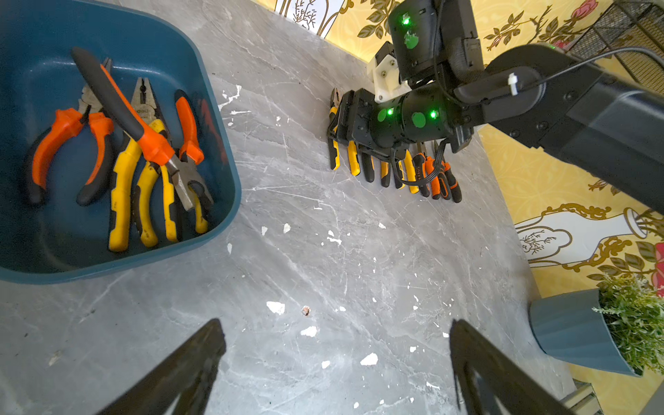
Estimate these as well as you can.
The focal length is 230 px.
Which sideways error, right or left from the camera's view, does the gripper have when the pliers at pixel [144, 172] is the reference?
right
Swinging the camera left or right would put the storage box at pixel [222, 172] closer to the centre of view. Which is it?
left
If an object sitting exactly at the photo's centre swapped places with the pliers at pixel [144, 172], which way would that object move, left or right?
left
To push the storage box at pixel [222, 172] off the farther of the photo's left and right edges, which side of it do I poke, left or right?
left
